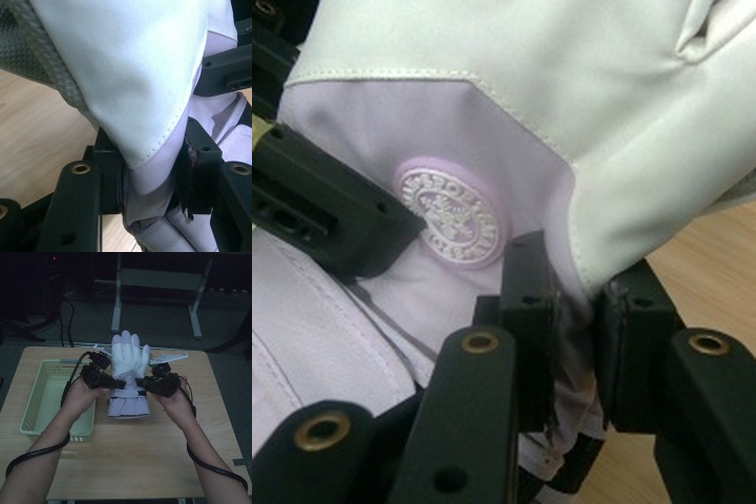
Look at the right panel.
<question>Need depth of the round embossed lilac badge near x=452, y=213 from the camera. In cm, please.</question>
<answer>About 9.2 centimeters from the camera.</answer>
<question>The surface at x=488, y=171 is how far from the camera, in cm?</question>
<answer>Estimated at 8.6 centimeters.</answer>
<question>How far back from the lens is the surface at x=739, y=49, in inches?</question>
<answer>Looks like 2.6 inches.</answer>
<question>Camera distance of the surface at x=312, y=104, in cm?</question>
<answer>Depth: 8.8 centimeters.</answer>
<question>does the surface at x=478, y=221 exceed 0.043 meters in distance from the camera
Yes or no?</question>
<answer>yes</answer>
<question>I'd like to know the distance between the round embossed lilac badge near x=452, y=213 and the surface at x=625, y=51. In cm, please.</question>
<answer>~4.3 centimeters</answer>
